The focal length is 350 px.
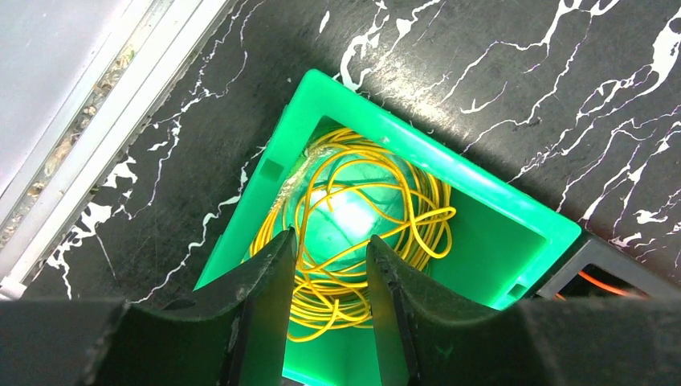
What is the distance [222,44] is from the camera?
6.78 inches

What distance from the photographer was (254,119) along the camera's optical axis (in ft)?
0.616

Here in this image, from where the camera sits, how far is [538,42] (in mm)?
177

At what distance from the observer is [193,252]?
221 millimetres

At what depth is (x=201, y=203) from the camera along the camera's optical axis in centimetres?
20.7

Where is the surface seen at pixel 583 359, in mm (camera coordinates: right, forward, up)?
(22, 30, -14)

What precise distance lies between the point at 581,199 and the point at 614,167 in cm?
2.5

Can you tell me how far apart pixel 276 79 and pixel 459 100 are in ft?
0.324

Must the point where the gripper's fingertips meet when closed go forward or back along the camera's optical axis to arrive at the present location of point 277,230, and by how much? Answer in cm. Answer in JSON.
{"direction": "forward", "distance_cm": 6.1}

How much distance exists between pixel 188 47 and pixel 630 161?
261 millimetres

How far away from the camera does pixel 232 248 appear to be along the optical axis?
13.1 cm

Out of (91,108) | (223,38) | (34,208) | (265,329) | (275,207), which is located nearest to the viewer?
(265,329)

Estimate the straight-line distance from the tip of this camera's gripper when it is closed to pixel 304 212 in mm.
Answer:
53

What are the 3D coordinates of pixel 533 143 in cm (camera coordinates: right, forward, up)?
(11.5, 20.0, 3.1)

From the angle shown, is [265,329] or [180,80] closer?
[265,329]

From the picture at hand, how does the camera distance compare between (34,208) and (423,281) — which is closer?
(423,281)

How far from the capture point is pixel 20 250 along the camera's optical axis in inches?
10.21

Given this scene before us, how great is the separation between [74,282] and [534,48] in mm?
311

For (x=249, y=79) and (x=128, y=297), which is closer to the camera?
(x=249, y=79)

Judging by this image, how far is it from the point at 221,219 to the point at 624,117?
0.242m

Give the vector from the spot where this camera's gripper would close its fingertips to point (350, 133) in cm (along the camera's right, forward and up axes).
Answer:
(1.1, 2.7, 5.0)

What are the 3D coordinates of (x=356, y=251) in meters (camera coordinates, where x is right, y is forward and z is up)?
(0.014, 0.217, -0.034)

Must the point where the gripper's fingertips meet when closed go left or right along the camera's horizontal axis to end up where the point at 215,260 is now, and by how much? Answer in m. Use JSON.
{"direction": "left", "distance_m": 0.043}

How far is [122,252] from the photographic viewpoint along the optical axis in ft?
0.721

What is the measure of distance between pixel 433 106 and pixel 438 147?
0.082 metres

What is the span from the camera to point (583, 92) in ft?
0.619

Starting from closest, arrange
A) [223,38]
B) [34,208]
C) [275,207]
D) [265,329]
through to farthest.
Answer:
[265,329] → [223,38] → [275,207] → [34,208]
